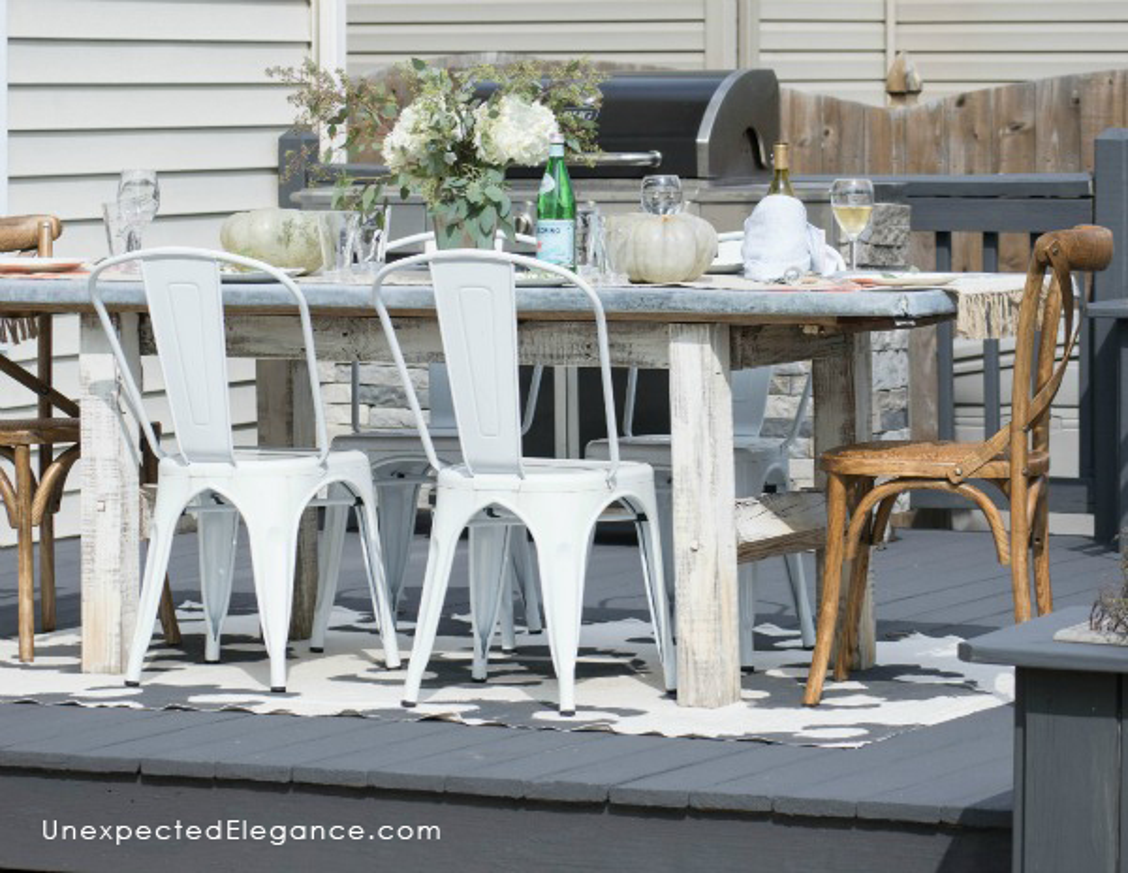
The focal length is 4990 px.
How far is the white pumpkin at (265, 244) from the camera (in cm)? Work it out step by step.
Edges: (219, 231), (322, 247)
Real size ≈ 21.5 cm
Size in pixels = √((322 − 219)² + (247 − 231)²) = 104 px
Depth = focal length × real size ÷ size in pixels = 4990 × 21.5 ÷ 104 = 1031.6 cm
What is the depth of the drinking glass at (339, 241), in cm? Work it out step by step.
Edges: (336, 210), (339, 279)
Real size ≈ 14.6 cm
Size in pixels = √((339 − 336)² + (279 − 210)²) = 69 px
Depth = focal length × real size ÷ size in pixels = 4990 × 14.6 ÷ 69 = 1055.9 cm
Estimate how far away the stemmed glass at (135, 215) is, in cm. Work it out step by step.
Edges: (137, 170), (137, 250)
Real size ≈ 17.1 cm
Size in pixels = 250 − 170 = 80 px
Depth = focal length × real size ÷ size in pixels = 4990 × 17.1 ÷ 80 = 1066.6 cm
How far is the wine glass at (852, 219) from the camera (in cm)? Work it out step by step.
Edges: (852, 177), (852, 269)
Real size ≈ 18.5 cm
Size in pixels = 269 − 177 = 92 px
Depth = focal length × real size ÷ size in pixels = 4990 × 18.5 ÷ 92 = 1003.4 cm
